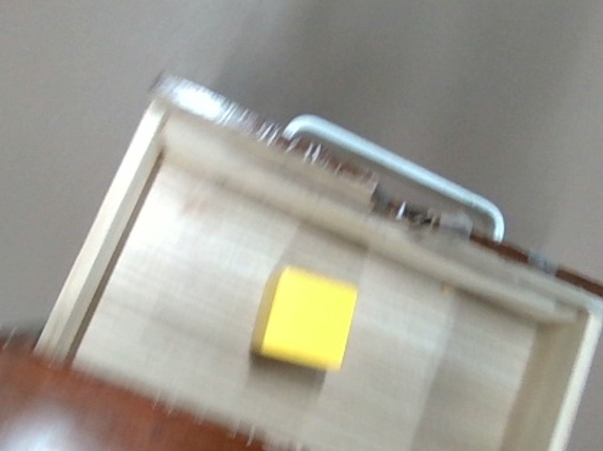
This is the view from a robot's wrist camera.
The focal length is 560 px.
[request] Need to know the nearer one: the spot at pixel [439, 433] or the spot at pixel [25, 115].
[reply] The spot at pixel [439, 433].
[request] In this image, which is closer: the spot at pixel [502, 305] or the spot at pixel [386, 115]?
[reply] The spot at pixel [502, 305].
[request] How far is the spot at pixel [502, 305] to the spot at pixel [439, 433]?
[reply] Approx. 106 millimetres.
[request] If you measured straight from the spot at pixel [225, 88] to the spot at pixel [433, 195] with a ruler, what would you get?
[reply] Approx. 217 millimetres.
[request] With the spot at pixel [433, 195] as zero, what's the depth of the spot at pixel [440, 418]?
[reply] Approx. -135 millimetres.
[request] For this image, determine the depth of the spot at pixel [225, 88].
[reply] Approx. 508 millimetres.
